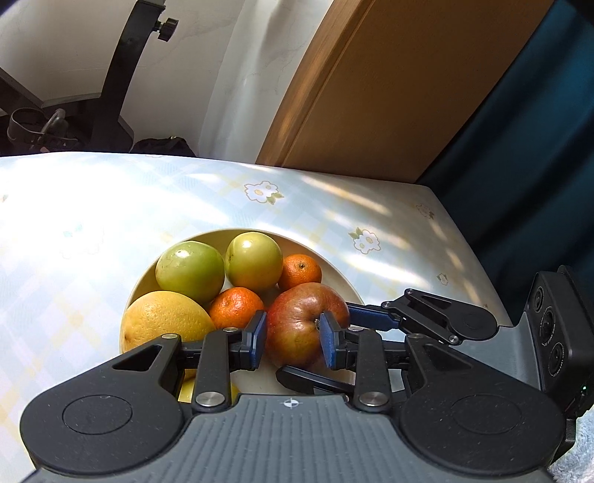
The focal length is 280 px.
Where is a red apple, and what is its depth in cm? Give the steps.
Location: (291, 317)
Edges: (270, 357), (333, 289)
Size in the image = sqrt((333 - 270)^2 + (357 - 289)^2) = 93 px
Physical size ≈ 6.1 cm
Distance = focal length * physical size / size in the image = 280 * 6.1 / 93 = 18.4 cm
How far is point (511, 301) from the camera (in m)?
0.438
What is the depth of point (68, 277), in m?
0.167
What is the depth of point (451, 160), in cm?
48.0
